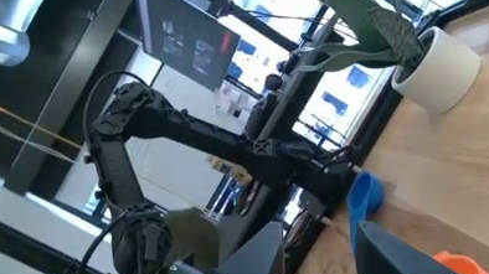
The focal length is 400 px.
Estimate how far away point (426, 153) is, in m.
0.538
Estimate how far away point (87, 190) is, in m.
3.411
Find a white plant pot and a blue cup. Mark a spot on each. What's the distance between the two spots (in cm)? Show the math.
White plant pot: pixel (439, 82), depth: about 52.1 cm
Blue cup: pixel (365, 198), depth: about 56.8 cm
Difference across the image: about 17.8 cm
Depth difference = 56.8 - 52.1 = 4.7 cm
Straight-line distance = sqrt(difference across the image^2 + depth difference^2) = sqrt(17.8^2 + 4.7^2) = 18.4 cm
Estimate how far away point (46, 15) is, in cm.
311.2
